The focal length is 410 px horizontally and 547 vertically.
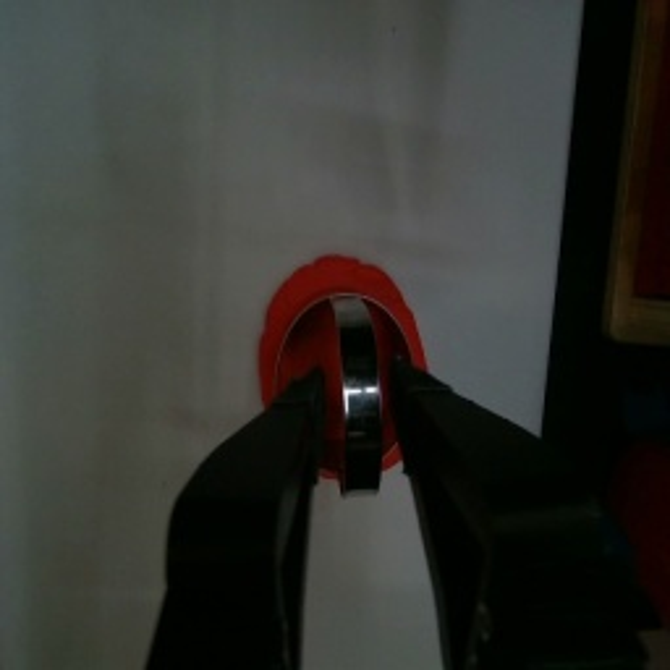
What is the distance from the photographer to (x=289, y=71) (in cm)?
20.8

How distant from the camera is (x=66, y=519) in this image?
21.8cm

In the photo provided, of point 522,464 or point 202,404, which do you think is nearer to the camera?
point 522,464

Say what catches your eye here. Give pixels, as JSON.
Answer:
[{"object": "cutter", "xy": [354, 396]}, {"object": "dough", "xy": [297, 312]}]

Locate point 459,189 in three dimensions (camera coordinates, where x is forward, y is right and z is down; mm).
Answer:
(220, 68, -59)

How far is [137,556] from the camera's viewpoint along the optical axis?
0.729 feet

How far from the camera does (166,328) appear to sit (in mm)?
215

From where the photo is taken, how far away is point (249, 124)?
8.23 inches

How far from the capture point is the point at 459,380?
0.23 metres

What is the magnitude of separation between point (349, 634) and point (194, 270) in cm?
17.5

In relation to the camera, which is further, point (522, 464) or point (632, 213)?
point (632, 213)

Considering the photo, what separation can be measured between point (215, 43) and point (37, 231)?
115 millimetres

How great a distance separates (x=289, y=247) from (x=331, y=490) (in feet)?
0.34

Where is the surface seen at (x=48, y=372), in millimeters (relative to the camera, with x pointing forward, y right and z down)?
(212, -149, 15)

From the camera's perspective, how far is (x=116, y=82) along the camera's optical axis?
203 mm

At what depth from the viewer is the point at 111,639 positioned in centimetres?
22.4

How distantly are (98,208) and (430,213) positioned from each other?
17.3 cm
